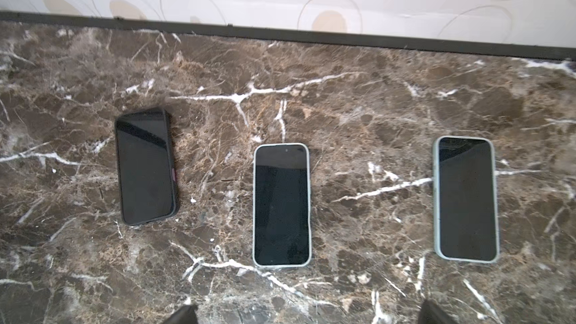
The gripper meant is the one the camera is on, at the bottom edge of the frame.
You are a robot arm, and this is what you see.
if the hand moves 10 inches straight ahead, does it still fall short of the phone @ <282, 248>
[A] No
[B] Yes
A
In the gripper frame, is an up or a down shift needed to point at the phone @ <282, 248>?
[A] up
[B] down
B
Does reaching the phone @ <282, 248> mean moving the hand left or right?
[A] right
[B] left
B
